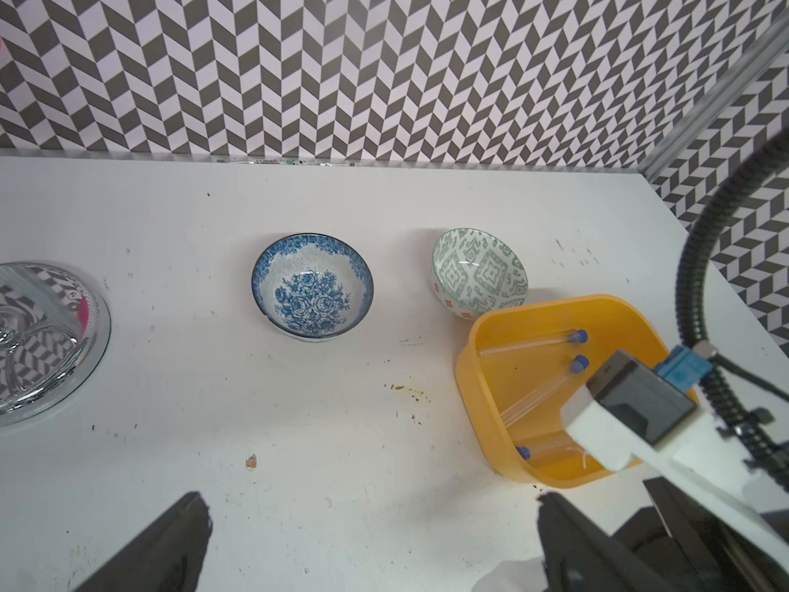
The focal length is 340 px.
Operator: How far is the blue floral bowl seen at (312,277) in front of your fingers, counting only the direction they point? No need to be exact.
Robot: 0.30 meters.
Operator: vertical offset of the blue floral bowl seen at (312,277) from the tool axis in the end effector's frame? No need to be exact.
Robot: Down 0.06 meters.
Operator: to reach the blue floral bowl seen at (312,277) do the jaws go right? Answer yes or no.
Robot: No.
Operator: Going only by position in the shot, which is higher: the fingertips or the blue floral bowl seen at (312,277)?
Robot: The blue floral bowl seen at (312,277).
